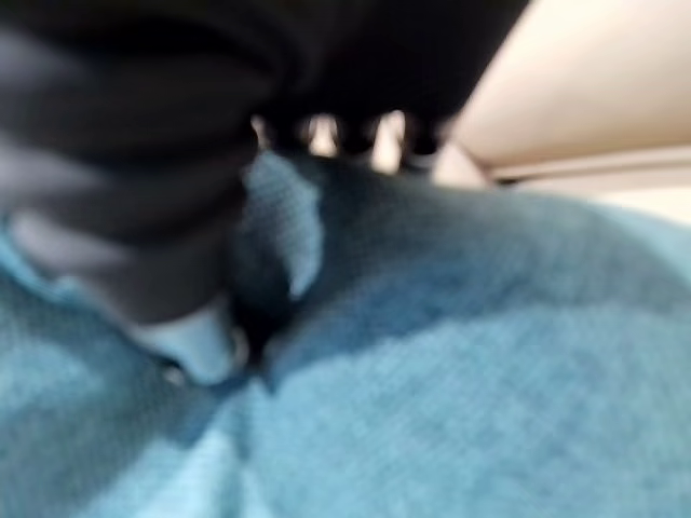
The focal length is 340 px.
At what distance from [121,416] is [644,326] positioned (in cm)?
11.9

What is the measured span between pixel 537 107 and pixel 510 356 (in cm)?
21.0

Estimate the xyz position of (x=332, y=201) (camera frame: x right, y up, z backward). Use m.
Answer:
(0.001, 0.019, -0.085)

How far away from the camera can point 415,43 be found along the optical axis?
0.065 meters

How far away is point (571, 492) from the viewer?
2.58 inches

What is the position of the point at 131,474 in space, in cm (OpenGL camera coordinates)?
(-4.7, -4.7, -8.1)

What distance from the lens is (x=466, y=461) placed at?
0.070 meters

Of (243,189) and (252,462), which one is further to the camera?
(252,462)

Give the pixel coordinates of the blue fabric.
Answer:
[486, 377]

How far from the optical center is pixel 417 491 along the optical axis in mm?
70

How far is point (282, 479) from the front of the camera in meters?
0.083

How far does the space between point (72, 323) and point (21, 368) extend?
0.044ft

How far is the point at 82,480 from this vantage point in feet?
0.250

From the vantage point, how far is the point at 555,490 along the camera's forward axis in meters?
0.066

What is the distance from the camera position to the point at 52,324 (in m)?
0.081

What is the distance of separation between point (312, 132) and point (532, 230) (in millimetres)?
64
